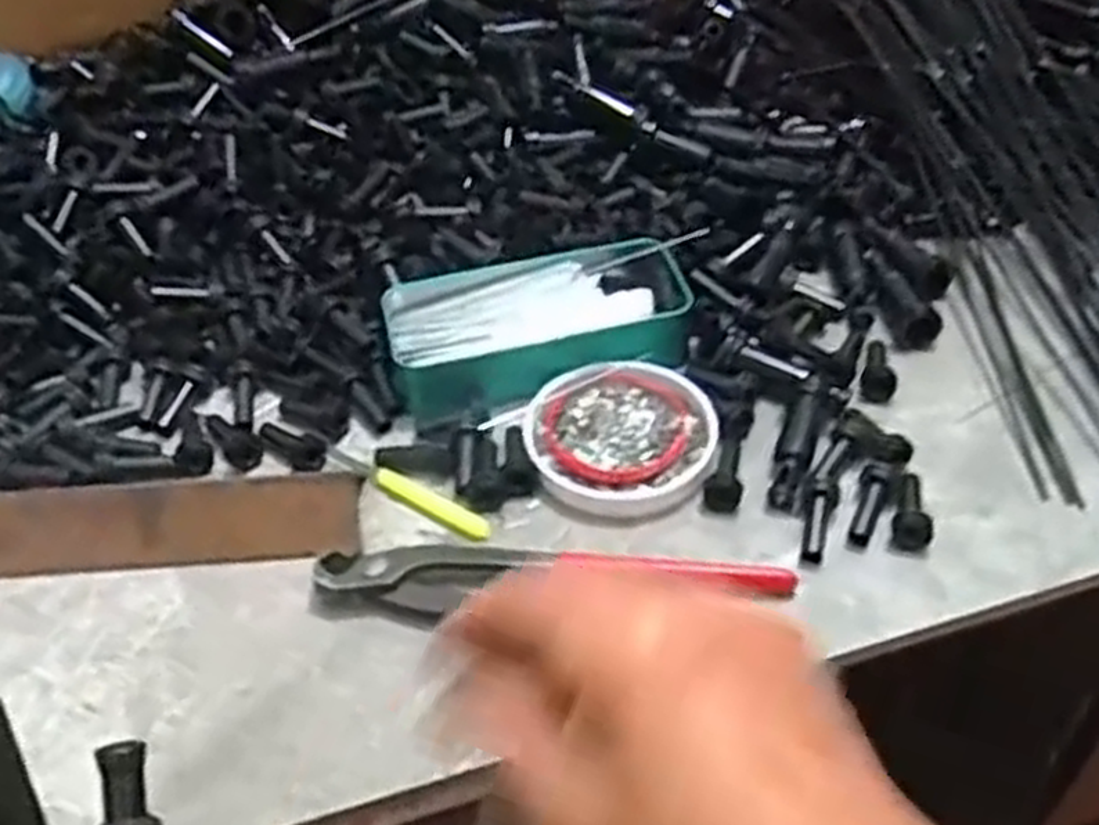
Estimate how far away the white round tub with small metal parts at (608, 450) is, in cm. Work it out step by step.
Opposite edges: (522, 439), (719, 439)
Physical span parallel to the image plane ~ 9.5 cm
Apparent span = 719 - 522 = 197 px
Focal length ~ 1080 px
Distance from the camera = focal length * physical span / apparent span = 1080 * 9.5 / 197 = 52.1 cm
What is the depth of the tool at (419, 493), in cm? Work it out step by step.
Opposite edges: (327, 448), (490, 536)
Physical span parallel to the image plane ~ 8.6 cm
Apparent span = sqrt((490 - 327)**2 + (536 - 448)**2) = 185 px
Distance from the camera = focal length * physical span / apparent span = 1080 * 8.6 / 185 = 50.2 cm
